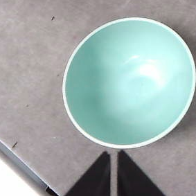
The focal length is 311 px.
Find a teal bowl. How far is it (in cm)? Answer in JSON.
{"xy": [129, 82], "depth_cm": 32.9}
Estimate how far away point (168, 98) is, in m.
0.306
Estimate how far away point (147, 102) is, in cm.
31.7
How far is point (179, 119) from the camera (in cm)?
25.7
